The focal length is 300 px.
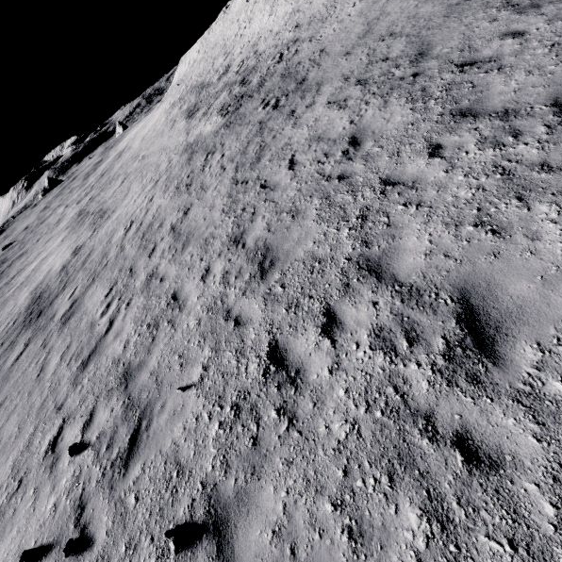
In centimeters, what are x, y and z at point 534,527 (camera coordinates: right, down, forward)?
(206, 200, 251)

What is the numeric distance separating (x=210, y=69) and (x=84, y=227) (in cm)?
2448

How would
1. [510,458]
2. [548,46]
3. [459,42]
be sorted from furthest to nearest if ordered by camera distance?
[459,42] → [548,46] → [510,458]

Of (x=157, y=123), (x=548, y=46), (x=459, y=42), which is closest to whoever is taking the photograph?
(x=548, y=46)

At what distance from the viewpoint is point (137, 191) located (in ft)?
61.3

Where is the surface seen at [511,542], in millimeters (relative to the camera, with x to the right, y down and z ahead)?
(1886, 2139, 2527)

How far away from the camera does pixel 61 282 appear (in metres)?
15.3

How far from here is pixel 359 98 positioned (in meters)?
9.21

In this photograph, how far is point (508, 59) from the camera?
6430 mm

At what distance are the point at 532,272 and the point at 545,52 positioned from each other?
549cm

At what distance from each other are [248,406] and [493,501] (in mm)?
3065

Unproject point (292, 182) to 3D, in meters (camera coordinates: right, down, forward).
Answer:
(0.32, -2.71, 8.23)

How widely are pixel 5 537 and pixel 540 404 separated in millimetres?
9036

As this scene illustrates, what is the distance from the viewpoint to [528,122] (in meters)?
5.10

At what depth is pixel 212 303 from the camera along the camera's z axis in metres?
6.82

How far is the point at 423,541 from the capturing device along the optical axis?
110 inches

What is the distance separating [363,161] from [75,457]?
882 centimetres

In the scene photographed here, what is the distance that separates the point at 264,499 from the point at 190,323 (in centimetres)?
397

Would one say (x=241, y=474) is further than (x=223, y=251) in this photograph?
No

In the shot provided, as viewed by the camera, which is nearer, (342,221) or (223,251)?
(342,221)

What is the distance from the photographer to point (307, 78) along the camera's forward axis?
13.3 meters

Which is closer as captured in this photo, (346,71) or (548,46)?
(548,46)

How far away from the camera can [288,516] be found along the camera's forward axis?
3490mm
